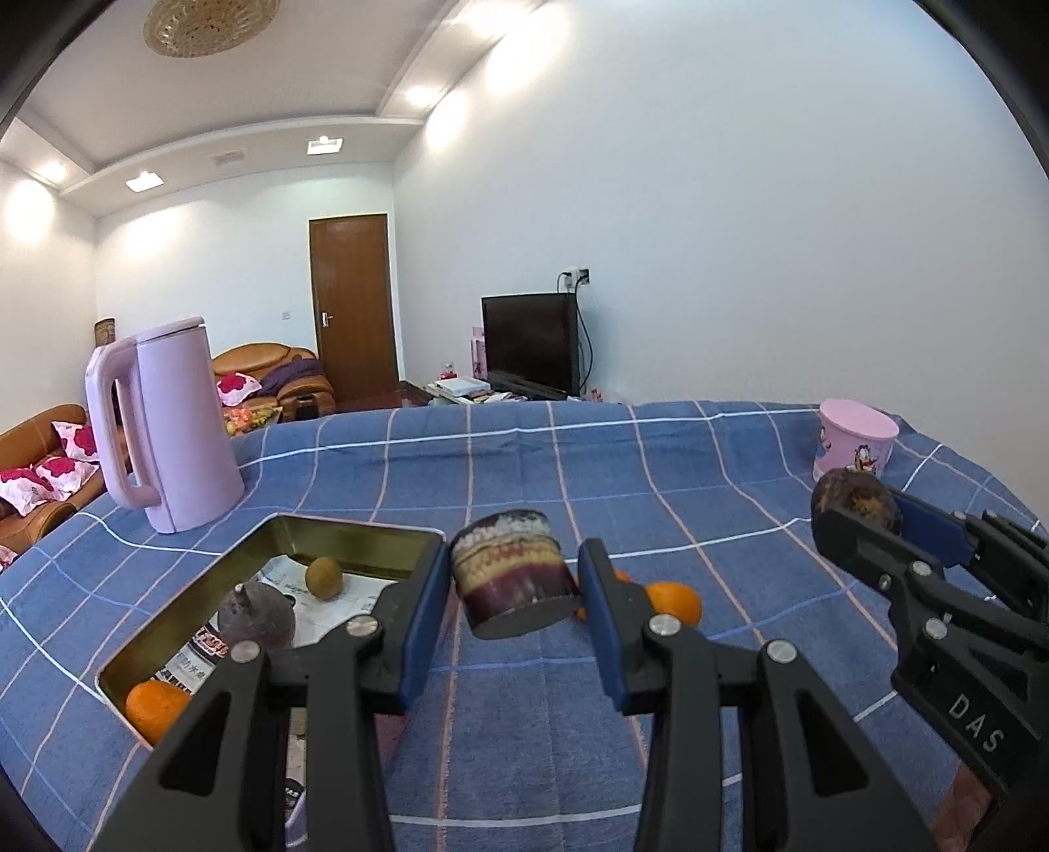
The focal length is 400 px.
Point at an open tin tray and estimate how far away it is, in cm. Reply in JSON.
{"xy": [287, 530], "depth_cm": 26.9}
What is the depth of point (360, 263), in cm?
381.1
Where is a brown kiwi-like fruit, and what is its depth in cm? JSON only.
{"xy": [324, 578], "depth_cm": 23.5}
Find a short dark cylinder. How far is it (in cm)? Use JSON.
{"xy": [512, 578], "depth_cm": 10.0}
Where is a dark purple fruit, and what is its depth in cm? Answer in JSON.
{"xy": [256, 617], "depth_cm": 17.0}
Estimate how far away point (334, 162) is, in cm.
326.4
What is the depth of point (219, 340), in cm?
318.1
